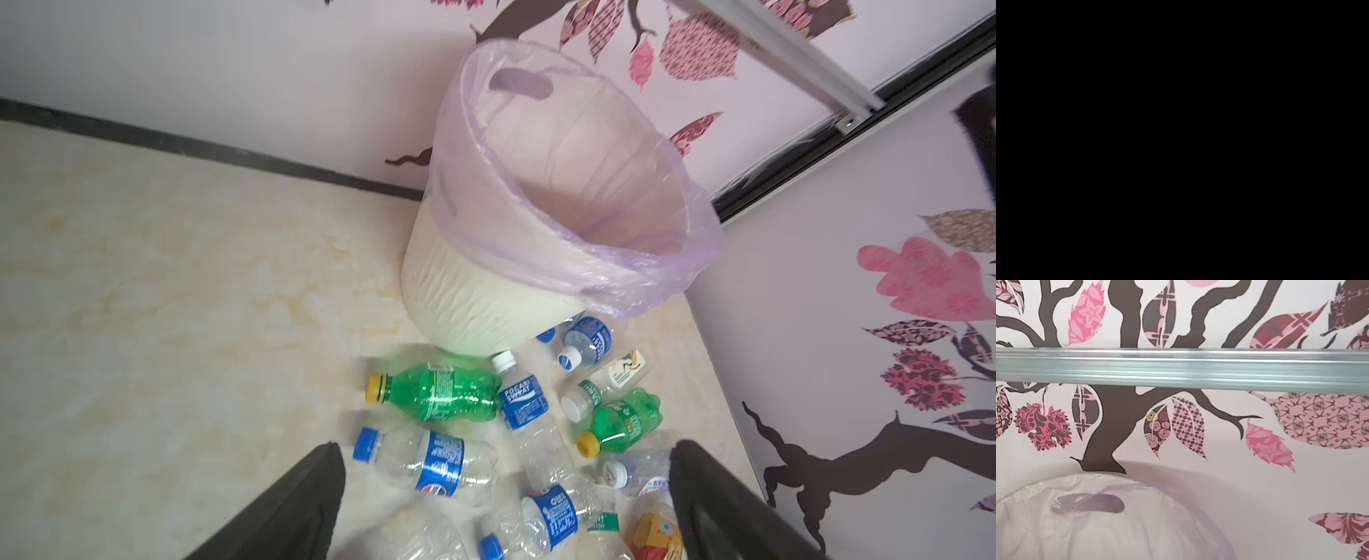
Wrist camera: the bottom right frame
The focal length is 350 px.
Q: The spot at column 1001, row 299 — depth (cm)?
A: 36.4
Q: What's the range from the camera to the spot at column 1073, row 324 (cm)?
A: 38.1
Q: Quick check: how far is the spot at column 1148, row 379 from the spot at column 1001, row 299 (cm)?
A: 19.0
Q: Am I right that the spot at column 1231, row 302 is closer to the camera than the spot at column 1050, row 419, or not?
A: yes
